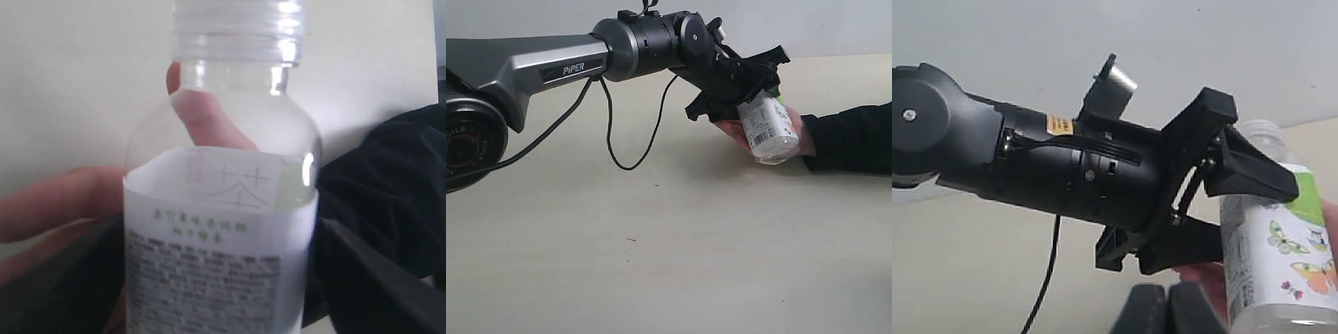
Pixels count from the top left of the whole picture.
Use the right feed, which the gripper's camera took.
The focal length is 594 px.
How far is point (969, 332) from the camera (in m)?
0.598
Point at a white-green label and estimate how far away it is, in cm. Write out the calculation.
Location: (1282, 257)
Opposite edges: (1223, 246), (1327, 237)
Apparent size = sqrt((1327 - 1223)**2 + (246 - 237)**2) = 104 px
Actual size ~ 6.0 cm
Depth = focal length * actual size / apparent size = 594 * 6.0 / 104 = 34.3 cm
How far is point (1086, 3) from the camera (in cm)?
67.2
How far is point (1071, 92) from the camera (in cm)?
75.0
